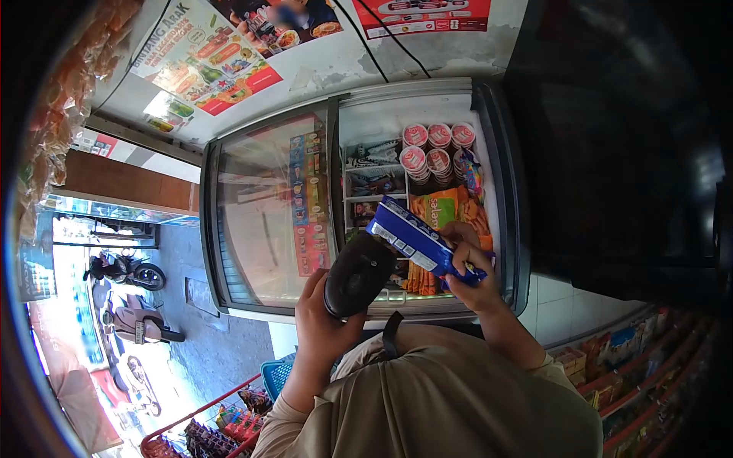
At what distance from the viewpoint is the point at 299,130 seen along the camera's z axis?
2.305ft

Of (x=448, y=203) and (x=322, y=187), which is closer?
(x=322, y=187)

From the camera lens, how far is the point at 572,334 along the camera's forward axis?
106.7 cm

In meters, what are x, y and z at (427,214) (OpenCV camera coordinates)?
(0.160, -0.063, 0.672)

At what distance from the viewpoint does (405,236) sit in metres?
0.295

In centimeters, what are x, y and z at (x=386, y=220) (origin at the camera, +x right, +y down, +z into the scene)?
(1.8, -1.9, 29.7)

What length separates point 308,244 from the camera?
601 millimetres

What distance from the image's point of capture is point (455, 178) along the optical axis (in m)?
0.768

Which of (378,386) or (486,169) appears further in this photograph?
(486,169)

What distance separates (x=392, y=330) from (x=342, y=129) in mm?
588

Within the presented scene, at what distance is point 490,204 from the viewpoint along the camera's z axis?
56.8 cm

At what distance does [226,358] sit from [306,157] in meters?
2.396

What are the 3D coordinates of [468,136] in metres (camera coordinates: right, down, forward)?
(0.285, -0.295, 0.613)

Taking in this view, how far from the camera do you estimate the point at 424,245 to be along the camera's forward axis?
0.293m

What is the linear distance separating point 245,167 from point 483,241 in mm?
901

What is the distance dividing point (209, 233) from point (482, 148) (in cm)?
91.6

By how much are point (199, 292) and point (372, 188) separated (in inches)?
94.43

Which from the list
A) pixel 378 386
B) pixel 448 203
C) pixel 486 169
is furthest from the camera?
pixel 448 203

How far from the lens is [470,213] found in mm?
645

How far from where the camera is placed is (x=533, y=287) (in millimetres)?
1186

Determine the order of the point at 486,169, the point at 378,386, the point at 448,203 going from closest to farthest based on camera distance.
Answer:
the point at 378,386 → the point at 486,169 → the point at 448,203

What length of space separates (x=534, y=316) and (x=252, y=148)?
182.7 cm
